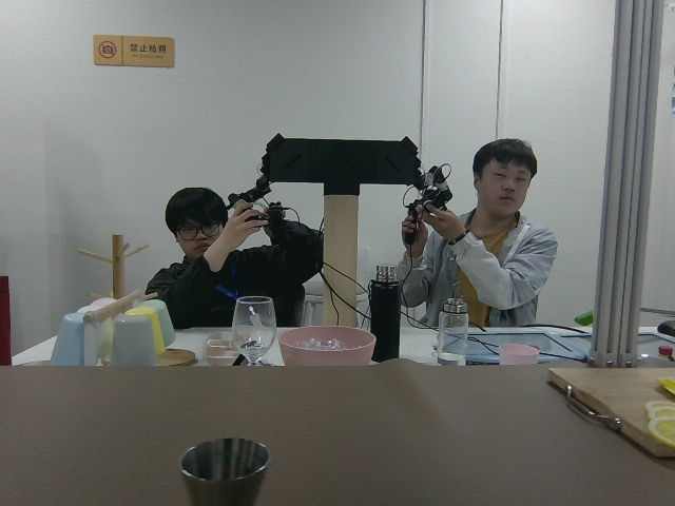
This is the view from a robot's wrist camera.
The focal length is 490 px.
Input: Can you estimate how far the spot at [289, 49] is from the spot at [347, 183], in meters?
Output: approx. 1.542 m
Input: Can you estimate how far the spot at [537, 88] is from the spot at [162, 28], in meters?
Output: approx. 2.025 m
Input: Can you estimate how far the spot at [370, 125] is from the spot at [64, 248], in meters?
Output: approx. 1.735 m
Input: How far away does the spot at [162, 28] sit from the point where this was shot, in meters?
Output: approx. 2.511 m
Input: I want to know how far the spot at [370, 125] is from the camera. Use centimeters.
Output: approx. 265.6 cm
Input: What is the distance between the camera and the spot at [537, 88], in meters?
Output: approx. 2.714 m
